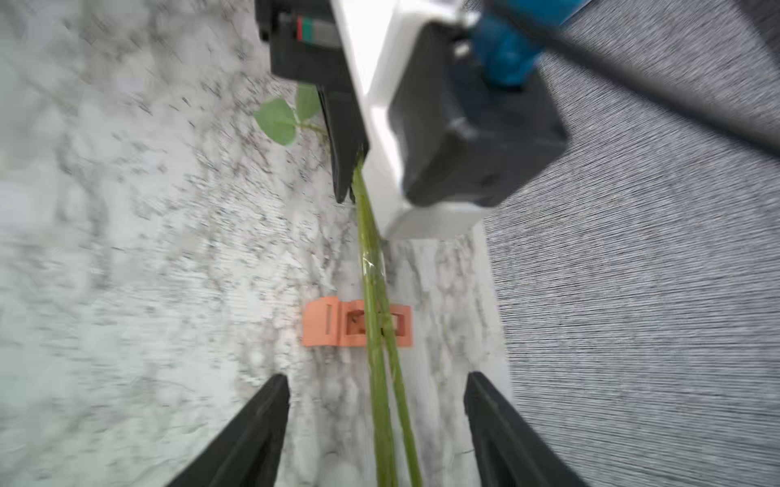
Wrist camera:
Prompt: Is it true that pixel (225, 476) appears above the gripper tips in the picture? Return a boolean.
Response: False.

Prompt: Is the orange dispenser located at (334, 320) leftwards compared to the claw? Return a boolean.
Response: True

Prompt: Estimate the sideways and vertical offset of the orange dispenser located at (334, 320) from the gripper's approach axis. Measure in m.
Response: Go 0.05 m left and 0.10 m down.

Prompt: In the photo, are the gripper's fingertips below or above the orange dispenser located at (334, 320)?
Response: The gripper's fingertips appear below the orange dispenser located at (334, 320) in the photo.

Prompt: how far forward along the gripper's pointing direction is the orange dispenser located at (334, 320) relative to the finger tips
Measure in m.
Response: 0.14 m more.

